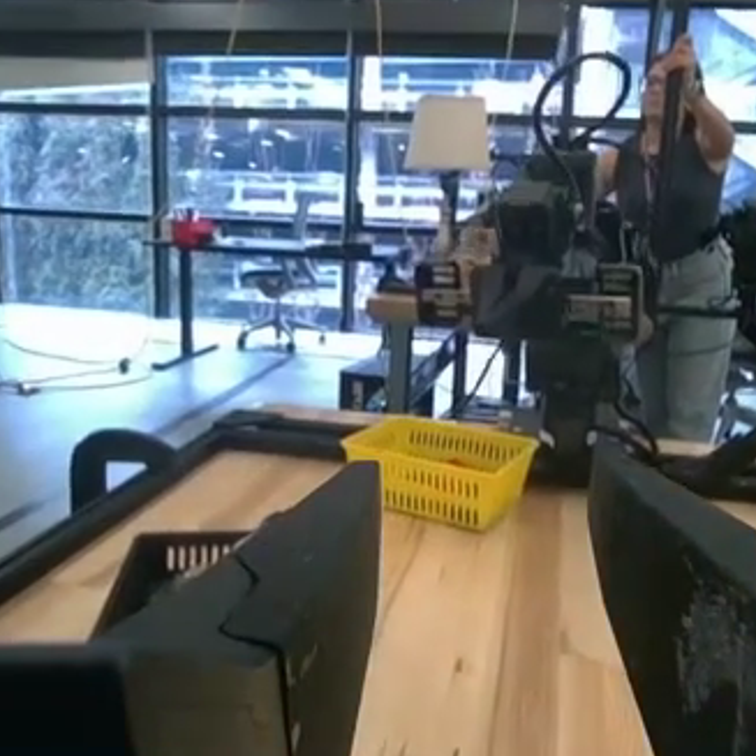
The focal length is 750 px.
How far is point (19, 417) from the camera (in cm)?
366.3
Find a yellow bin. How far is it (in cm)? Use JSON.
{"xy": [454, 491], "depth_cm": 63.0}
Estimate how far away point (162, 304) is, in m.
4.89
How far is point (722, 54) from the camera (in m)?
4.03
